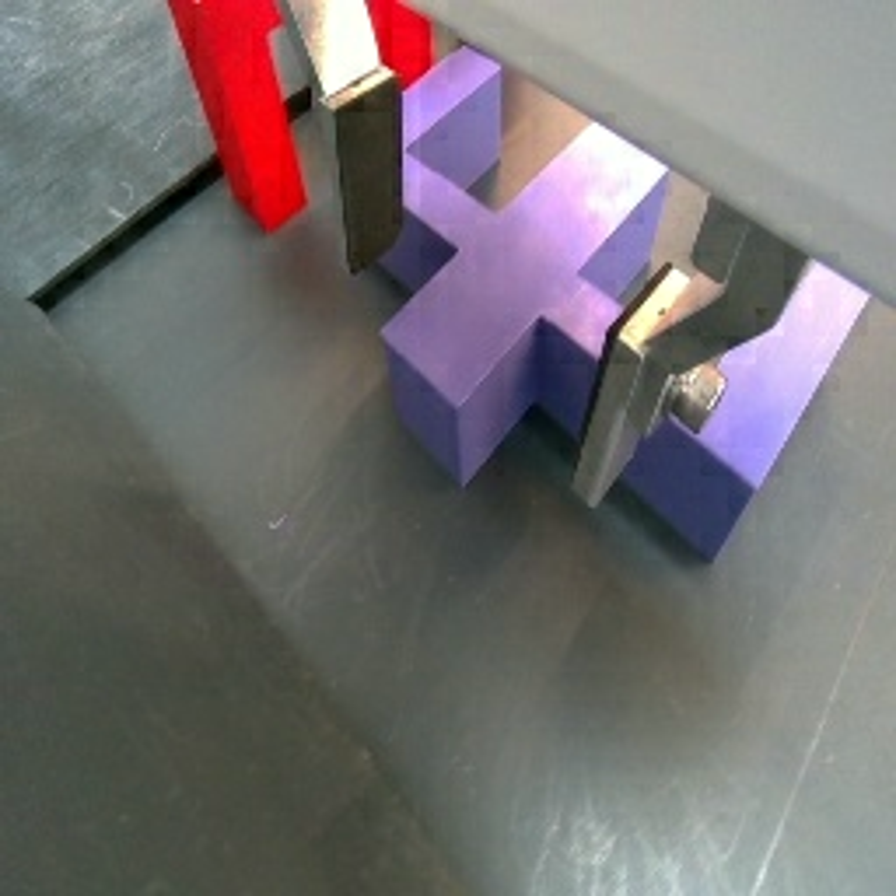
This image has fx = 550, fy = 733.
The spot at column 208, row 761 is 3.4 centimeters above the table.
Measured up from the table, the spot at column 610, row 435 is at 4.2 centimeters.
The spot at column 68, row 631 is 4.2 centimeters above the table.
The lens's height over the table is 13.9 centimeters.
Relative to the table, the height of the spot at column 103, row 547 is 3.0 centimeters.
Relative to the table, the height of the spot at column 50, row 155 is 2.7 centimeters.
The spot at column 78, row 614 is 3.9 centimeters above the table.
